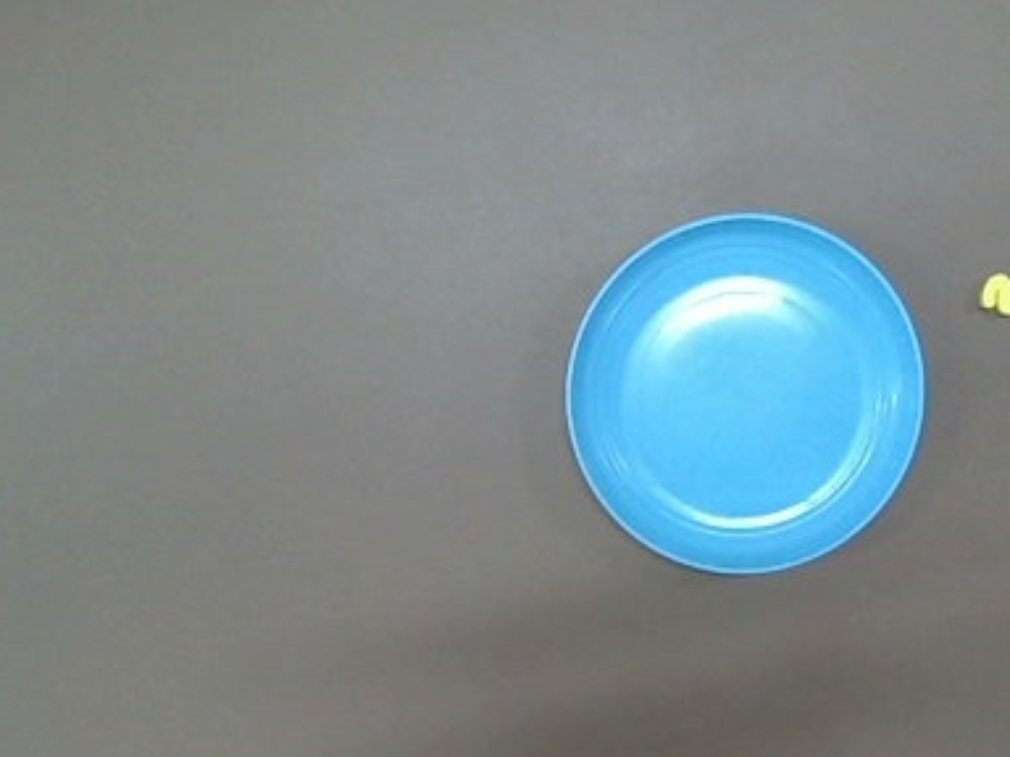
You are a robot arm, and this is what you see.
**Question:** 0.1 meters wide hole, the blue plate at column 748, row 369 pass or not
A. No B. Yes
**Answer:** A

**Question:** What's the camera depth reading for the blue plate at column 748, row 369?
A. 0.40 meters B. 0.58 meters C. 0.83 meters
**Answer:** B

